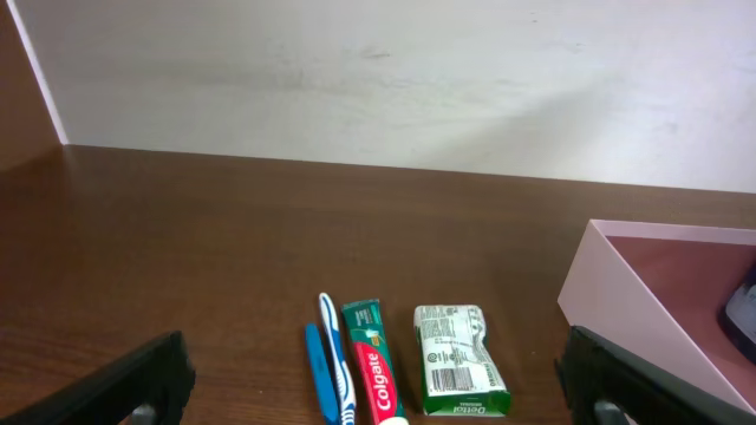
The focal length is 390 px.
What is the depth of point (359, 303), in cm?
33.9
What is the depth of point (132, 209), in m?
0.48
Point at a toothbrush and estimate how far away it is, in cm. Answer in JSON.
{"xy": [345, 387], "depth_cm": 26.1}
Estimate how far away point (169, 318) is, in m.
0.33
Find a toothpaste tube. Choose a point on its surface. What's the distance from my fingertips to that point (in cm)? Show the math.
Where the fingertips would meet: pixel (376, 349), depth ≈ 9.5 cm
Toothpaste tube: pixel (360, 312), depth ≈ 32.8 cm
Ahead = object depth - fingertip depth = 32.8 - 9.5 = 23.3 cm
Right of the fingertips ≈ -1.5 cm
Down from the fingertips ≈ 5.0 cm
Distance = sqrt(ahead^2 + right^2 + down^2) = sqrt(23.3^2 + (-1.5)^2 + 5.0^2) = 23.9 cm
